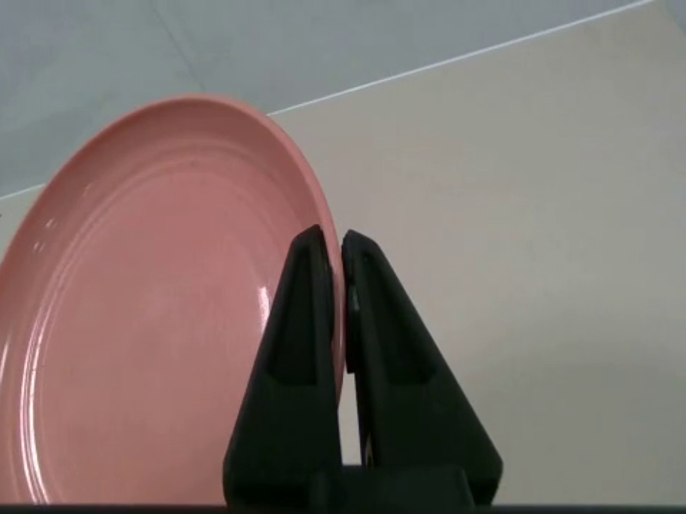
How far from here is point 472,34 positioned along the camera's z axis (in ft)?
2.026

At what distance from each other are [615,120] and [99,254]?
44.9cm

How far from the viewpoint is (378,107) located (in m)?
0.627

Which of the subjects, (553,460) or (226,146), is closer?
(226,146)

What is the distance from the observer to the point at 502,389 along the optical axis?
0.310 m

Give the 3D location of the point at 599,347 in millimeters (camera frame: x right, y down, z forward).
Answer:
(159, 57, 307)

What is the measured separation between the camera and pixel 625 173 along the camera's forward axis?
0.396 meters

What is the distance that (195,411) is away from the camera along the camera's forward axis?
5.45 inches

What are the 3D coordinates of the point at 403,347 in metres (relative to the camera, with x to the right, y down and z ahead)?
(0.011, 0.017, 0.089)

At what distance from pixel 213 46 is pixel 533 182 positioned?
523 millimetres

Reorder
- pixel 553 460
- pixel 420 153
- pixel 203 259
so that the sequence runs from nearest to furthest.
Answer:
pixel 203 259 < pixel 553 460 < pixel 420 153

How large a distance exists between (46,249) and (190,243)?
6.6 cm

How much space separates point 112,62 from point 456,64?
55.5cm

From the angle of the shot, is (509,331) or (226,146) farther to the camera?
(509,331)

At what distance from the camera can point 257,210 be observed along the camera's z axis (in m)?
0.143

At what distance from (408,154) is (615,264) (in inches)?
9.82

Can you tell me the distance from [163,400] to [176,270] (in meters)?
0.042

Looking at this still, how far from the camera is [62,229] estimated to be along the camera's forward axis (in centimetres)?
17.2

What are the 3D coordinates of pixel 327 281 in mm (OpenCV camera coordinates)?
(-4, 6, 102)

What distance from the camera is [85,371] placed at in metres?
0.160

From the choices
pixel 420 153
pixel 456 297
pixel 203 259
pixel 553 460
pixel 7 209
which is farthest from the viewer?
pixel 7 209

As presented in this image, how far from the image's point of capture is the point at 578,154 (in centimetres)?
43.0
